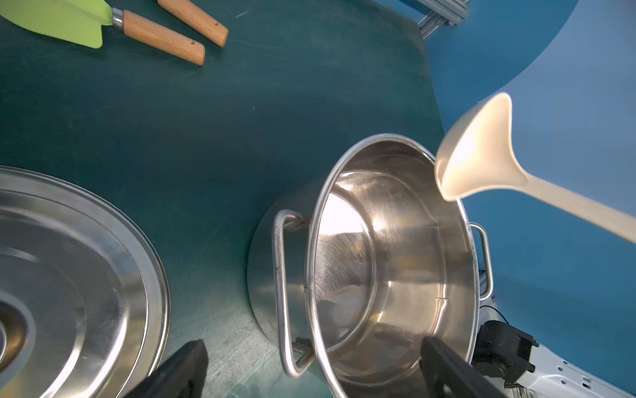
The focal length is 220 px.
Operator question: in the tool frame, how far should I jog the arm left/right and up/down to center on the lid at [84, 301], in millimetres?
The in-plane displacement from the gripper axis to the lid at [84, 301] amounts to 208 mm to the left and 73 mm down.
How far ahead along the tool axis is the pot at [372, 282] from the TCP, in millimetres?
Approximately 241 mm.
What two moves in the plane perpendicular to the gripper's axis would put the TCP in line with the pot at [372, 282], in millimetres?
You'd move 104 mm to the right and 210 mm down.
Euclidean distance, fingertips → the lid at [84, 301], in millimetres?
About 234 mm straight-line.
